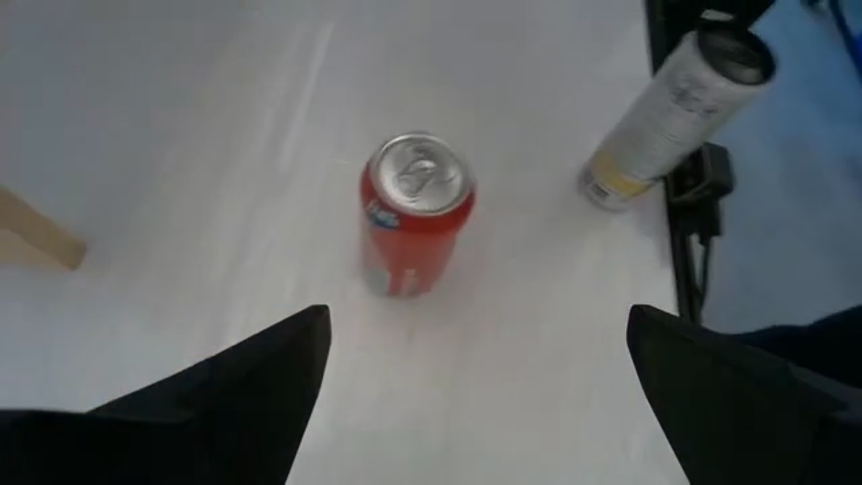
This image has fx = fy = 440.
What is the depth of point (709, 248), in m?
0.370
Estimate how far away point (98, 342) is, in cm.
28.3
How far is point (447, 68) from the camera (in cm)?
43.2
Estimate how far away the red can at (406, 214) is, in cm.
23.4
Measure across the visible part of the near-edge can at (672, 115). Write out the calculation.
Actual size ≈ 5.2 cm
Edge pixels: (648, 88), (698, 145)
Apparent size = √((698 - 648)² + (145 - 88)²) = 76 px
